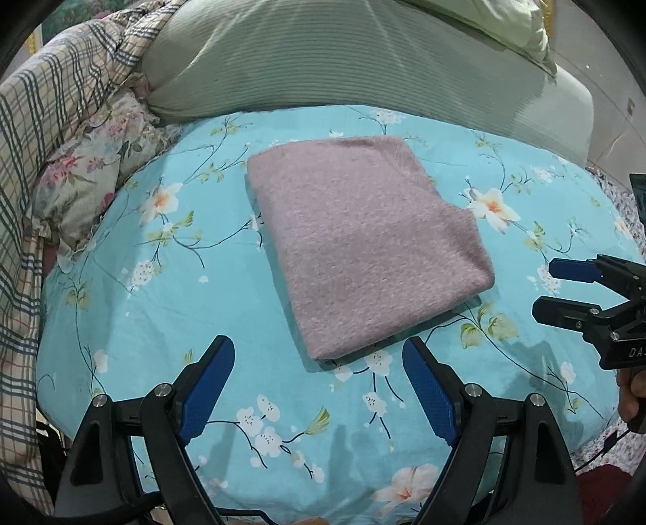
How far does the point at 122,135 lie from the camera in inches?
13.44

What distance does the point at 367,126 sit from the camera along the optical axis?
1.398 feet

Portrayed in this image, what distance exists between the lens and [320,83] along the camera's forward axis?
39.5 cm

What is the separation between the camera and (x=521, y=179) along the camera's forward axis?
364mm

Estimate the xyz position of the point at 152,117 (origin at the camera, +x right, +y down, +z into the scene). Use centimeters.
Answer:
(-39.7, -37.1, 41.6)

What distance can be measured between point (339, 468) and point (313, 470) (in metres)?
0.023

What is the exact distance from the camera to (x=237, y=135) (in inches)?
15.98

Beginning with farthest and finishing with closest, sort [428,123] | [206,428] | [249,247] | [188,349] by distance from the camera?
[428,123], [249,247], [188,349], [206,428]

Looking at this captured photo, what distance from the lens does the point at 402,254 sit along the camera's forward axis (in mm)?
232

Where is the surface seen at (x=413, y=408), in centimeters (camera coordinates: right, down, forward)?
(9.1, 13.0, 19.8)

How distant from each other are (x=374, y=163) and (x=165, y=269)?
317mm

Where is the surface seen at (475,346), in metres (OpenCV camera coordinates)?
(0.176, 0.084, 0.229)

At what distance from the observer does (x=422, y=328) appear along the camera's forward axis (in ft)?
0.808

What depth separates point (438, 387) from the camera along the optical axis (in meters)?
0.078

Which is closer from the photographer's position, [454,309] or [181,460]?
[181,460]

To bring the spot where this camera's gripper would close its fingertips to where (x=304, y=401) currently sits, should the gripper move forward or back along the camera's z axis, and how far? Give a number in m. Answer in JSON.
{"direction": "forward", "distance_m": 0.079}

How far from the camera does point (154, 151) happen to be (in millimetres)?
422

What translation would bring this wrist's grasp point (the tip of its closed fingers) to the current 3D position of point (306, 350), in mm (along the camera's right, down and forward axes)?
(-10, 36, 86)

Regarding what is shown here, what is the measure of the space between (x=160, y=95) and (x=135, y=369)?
584 millimetres

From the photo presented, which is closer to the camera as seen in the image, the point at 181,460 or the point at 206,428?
the point at 181,460

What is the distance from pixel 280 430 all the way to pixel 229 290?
16.7 centimetres

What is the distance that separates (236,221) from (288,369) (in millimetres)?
216

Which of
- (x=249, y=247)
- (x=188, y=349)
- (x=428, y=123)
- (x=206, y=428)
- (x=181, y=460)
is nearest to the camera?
(x=181, y=460)

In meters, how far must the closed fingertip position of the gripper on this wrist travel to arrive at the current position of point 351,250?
0.122

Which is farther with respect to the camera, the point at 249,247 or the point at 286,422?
the point at 249,247

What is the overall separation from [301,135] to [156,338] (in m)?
0.389

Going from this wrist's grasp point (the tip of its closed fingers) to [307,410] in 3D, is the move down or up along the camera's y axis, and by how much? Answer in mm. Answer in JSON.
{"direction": "down", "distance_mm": 93}
